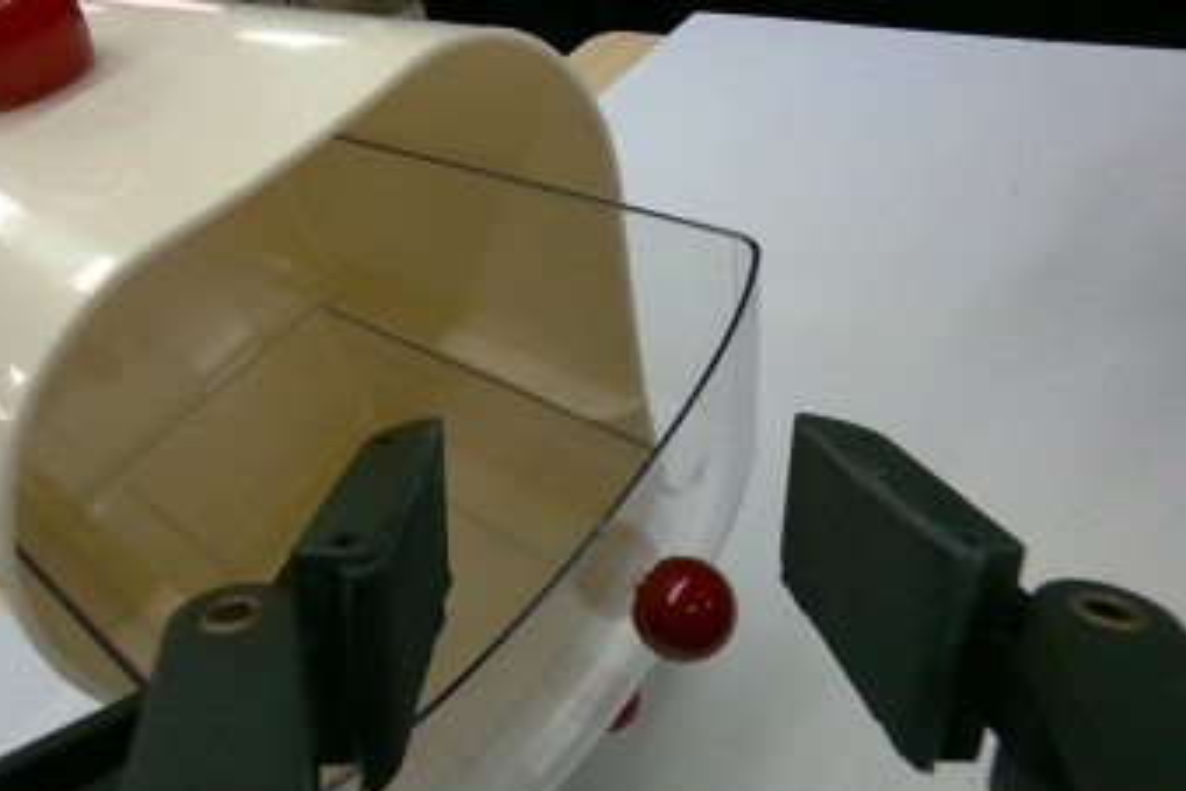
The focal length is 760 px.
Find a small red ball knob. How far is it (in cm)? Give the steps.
Location: (683, 614)
Edges: (650, 575), (722, 647)
Apparent span = √((722 − 650)² + (647 − 575)²) = 102 px
Physical span ≈ 1.3 cm
Distance from the camera = focal length × physical span / apparent span = 760 × 1.3 / 102 = 9.7 cm
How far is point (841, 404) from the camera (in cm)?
31.9
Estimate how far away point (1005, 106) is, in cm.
43.3
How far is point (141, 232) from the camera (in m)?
0.089
